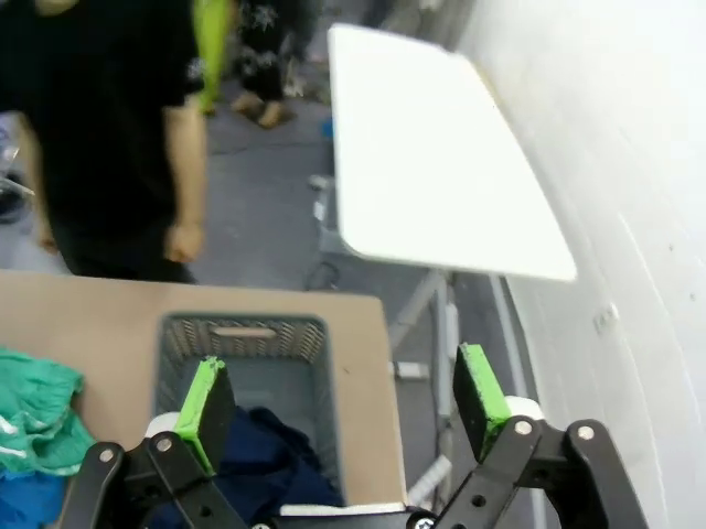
The photo places the white table at column 430, row 153 at a depth of 1.02 metres.
The distance from the spot at pixel column 444, row 451 to the white table at column 430, row 153 is 1.12 metres.
Relative to the camera, the spot at pixel column 194, row 101 sits at a depth of 0.63 metres.
The spot at pixel column 567, row 336 sits 1.50 metres from the camera.
